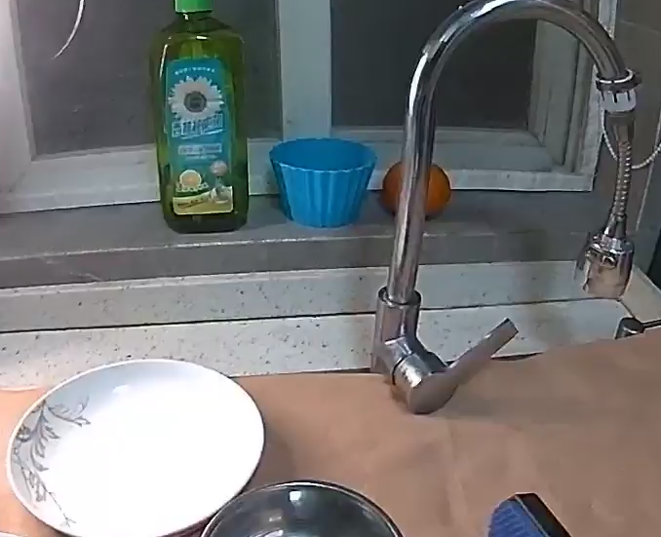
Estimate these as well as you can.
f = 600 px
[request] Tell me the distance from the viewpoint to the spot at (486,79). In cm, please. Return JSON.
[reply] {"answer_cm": 73.9}
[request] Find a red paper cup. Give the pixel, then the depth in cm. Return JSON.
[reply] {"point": null, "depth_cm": null}
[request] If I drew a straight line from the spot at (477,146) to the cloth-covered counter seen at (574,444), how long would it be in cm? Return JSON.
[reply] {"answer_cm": 43.8}
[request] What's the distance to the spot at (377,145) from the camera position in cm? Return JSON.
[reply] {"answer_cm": 71.7}
